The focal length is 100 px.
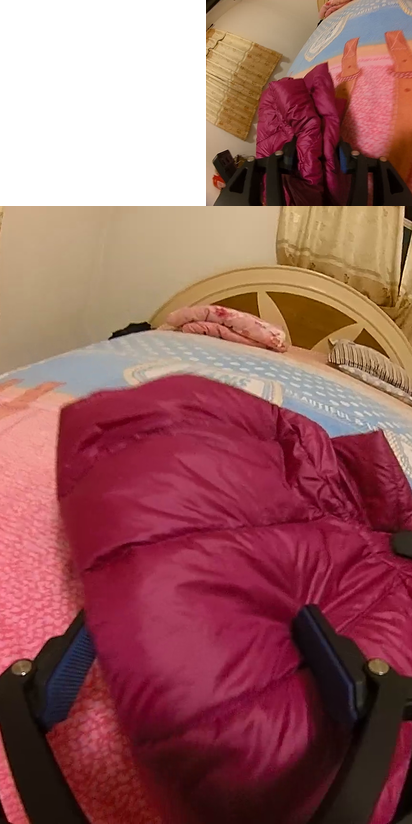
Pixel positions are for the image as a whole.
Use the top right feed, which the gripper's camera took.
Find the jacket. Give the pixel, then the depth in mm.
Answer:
(291, 108), 117 mm

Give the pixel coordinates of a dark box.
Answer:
[224, 163]

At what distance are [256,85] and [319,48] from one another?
1200mm

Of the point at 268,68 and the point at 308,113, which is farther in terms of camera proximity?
the point at 268,68

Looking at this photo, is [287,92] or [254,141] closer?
[287,92]

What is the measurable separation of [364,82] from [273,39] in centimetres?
182.1

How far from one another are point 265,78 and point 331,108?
1.476 metres

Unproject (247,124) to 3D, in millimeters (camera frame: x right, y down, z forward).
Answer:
(-951, 307, 1258)

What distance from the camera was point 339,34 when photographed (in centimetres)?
32.0

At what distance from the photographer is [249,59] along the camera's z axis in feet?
3.954

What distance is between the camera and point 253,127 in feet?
4.360

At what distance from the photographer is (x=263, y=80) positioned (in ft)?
4.422

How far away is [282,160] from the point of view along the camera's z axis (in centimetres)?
7.5

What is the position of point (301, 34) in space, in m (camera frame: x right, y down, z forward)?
(-0.175, -1.413, 1.654)

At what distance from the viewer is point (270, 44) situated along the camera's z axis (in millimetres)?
1384

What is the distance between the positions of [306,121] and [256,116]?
1.504m

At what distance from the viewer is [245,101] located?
1234 millimetres

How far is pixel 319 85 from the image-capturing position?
5.37 inches

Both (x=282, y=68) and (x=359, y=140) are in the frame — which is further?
(x=282, y=68)
